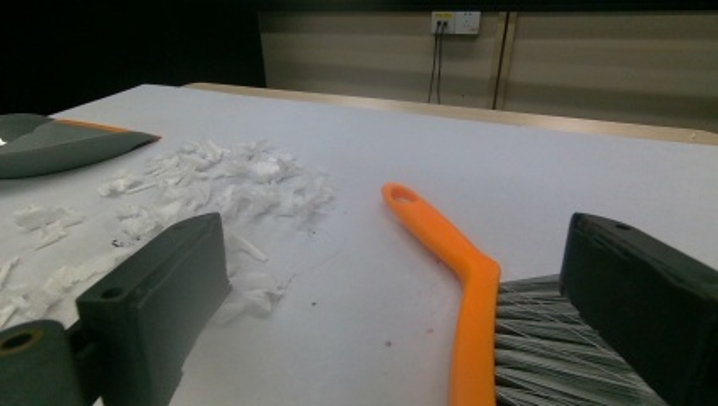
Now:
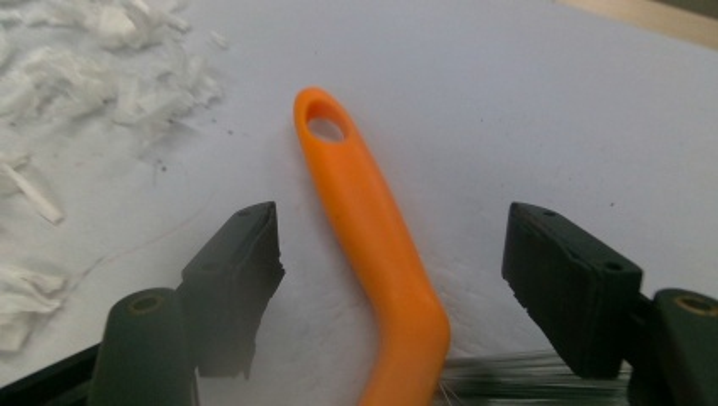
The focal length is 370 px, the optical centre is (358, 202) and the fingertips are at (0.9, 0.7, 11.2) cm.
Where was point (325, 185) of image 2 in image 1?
[411, 223]
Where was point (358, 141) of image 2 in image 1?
[423, 201]
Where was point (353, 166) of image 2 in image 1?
[424, 213]
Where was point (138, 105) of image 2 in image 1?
[293, 203]
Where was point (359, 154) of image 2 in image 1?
[426, 208]
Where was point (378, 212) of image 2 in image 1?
[445, 230]
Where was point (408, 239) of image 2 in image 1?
[466, 241]
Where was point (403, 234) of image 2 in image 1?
[462, 238]
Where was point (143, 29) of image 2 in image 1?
[281, 170]
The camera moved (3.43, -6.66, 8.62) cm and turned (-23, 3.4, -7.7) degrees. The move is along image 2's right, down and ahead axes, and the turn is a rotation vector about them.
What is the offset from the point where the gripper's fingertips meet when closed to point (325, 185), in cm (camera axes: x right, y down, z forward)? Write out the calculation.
Same point in image 1: (411, 223)
Lens distortion: small
With the camera's turn undone = (411, 223) rotated by (23, -3.4, 7.7) degrees = (398, 76)
Parallax in y = 76 - 185 = -109 px
Pixels from centre = 76 - 202 = -126 px
Depth = (focal length · move down - pixels from centre · move ahead) / parallax = (370 · (-6.66) - (-126) · 8.62) / (-109) = (-2464.2 - (-1086.12)) / (-109) = -1378.08 / (-109) = 12.6 cm
Right of the camera = (x - centre x) · depth / focal length = (325 - 358) · 12.6 / 370 = -1.1 cm
Down from the camera = (y - centre y) · depth / focal length = (185 - 202) · 12.6 / 370 = -0.6 cm
From the fingertips = (right, down, depth) - fingertips = (-1.1, -0.6, 12.6) - (0.9, 0.7, 11.2) = (-2.0, -1.3, 1.4) cm
Between the fingers? no
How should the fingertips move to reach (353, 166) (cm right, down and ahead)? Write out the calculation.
Same point in image 1: (424, 213)
Lens distortion: small
With the camera's turn undone = (424, 213) rotated by (23, -3.4, 7.7) degrees = (413, 67)
Parallax in y = 67 - 166 = -99 px
Pixels from centre = 67 - 202 = -135 px
Depth = (focal length · move down - pixels from centre · move ahead) / parallax = (370 · (-6.66) - (-135) · 8.62) / (-99) = (-2464.2 - (-1163.7)) / (-99) = -1300.5 / (-99) = 13.1 cm
Right of the camera = (x - centre x) · depth / focal length = (353 - 358) · 13.1 / 370 = -0.2 cm
Down from the camera = (y - centre y) · depth / focal length = (166 - 202) · 13.1 / 370 = -1.3 cm
From the fingertips = (right, down, depth) - fingertips = (-0.2, -1.3, 13.1) - (0.9, 0.7, 11.2) = (-1.1, -2.0, 1.9) cm
Between the fingers? no
